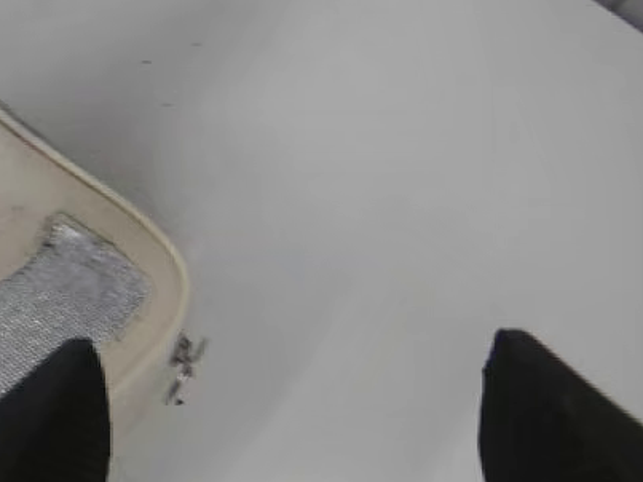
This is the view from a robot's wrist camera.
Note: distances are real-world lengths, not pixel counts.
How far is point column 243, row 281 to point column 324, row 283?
About 0.043 meters.

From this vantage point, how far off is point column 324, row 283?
About 0.412 meters.

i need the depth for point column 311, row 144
About 0.437 meters.

